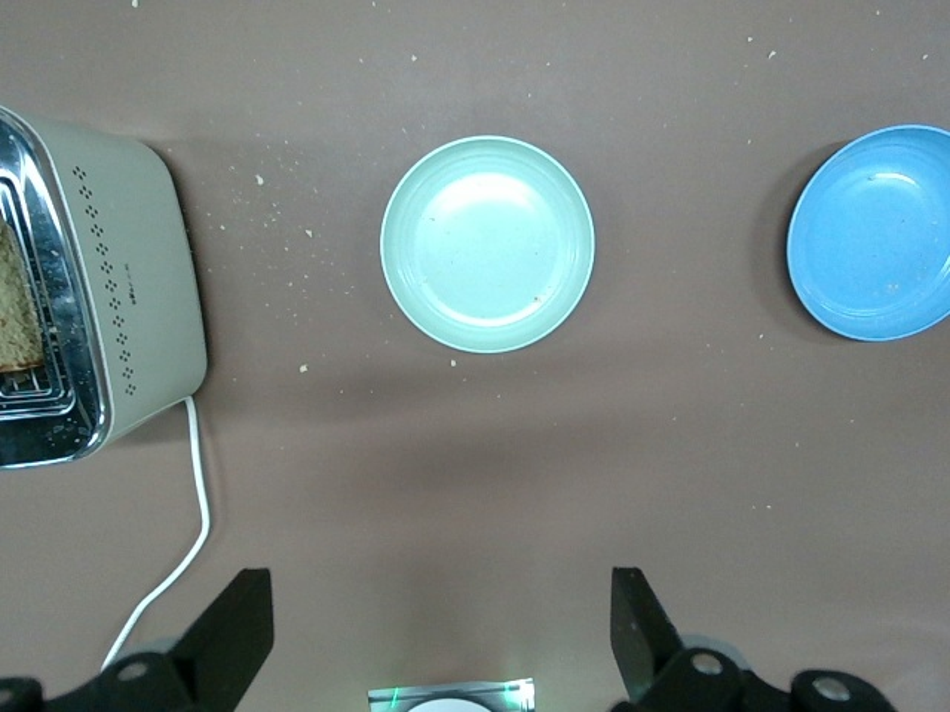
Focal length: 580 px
What direction should the gripper shift laterally to get farther from the toaster?
Answer: right
Which 3D move takes the slice at pixel [21, 340] to the toaster at pixel [91, 208], stated as camera left/right, up/down and forward/back distances? [meters]
Answer: 0.041 to the right, 0.093 up and 0.010 forward
